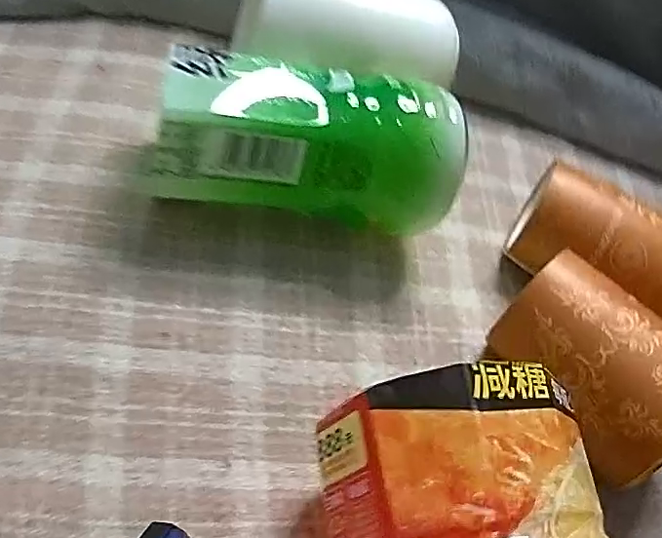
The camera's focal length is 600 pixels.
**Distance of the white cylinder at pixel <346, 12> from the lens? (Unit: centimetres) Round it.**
About 24 cm

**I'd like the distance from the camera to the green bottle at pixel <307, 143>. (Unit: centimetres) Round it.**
About 21 cm

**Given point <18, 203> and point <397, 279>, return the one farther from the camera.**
Point <397, 279>

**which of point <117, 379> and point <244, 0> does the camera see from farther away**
Point <244, 0>

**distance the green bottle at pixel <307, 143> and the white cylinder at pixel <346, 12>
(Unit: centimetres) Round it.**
About 7 cm

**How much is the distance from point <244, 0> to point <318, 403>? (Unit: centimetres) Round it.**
About 20 cm

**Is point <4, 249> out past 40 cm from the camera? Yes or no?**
No

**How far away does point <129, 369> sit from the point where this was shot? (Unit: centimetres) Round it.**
About 20 cm

